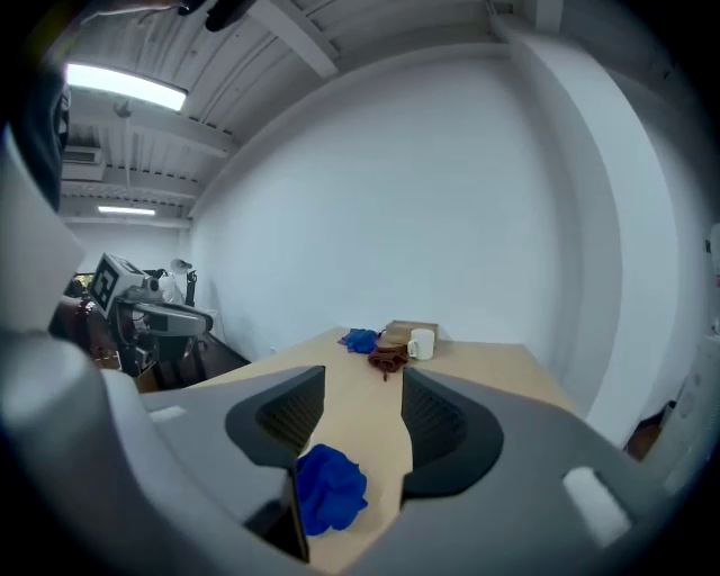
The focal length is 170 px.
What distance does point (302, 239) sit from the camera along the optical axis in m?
1.124

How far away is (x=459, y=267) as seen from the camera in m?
0.690

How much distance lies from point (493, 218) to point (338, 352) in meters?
0.876

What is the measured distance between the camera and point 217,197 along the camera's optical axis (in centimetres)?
200.1

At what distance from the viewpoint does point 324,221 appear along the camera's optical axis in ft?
3.324

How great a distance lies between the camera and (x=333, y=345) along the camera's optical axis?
743mm

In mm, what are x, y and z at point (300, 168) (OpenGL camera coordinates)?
(-448, 861, -1072)

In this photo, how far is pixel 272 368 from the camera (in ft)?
1.716

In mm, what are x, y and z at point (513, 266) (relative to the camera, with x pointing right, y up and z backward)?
(643, 79, -576)

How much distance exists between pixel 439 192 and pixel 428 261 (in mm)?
328

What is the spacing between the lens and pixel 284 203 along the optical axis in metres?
1.191

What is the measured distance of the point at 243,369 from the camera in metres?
0.486

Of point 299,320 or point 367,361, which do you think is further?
point 299,320

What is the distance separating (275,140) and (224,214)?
1.275 meters

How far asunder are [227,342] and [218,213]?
1.944 meters

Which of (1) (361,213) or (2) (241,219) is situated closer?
(1) (361,213)

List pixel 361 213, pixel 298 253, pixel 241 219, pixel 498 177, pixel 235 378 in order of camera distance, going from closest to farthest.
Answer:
pixel 235 378, pixel 498 177, pixel 361 213, pixel 298 253, pixel 241 219

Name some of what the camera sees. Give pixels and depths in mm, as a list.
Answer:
- cardboard box (406, 333): 710 mm
- brown rag (388, 360): 521 mm
